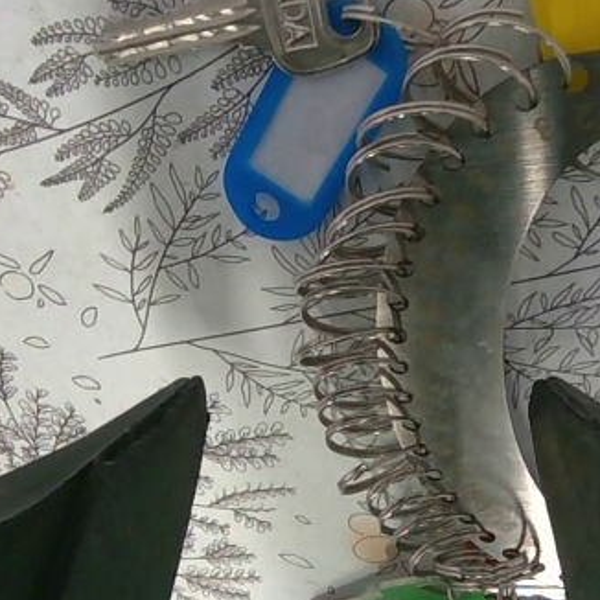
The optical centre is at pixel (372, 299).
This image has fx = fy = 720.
Hey, could you tell me where the blue tag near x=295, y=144 sits relative to the gripper camera? Give me x, y, z in inches, with the axes defined as x forward, y right, z up. Answer: (5.3, -0.6, 1.1)
